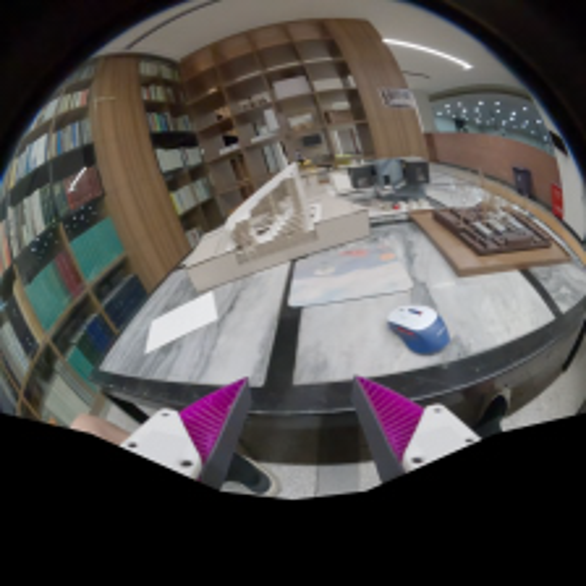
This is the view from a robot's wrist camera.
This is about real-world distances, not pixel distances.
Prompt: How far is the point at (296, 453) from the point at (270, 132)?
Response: 298.8 centimetres

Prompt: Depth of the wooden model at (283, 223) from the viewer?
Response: 59.2 centimetres

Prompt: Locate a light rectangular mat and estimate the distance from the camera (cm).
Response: (349, 273), 50.7 centimetres

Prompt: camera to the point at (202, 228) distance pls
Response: 244.0 centimetres

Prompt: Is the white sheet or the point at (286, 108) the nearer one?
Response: the white sheet

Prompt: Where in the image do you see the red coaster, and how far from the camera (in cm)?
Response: I don't see the red coaster anywhere in the frame.

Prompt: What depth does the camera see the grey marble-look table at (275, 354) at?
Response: 36.3 centimetres

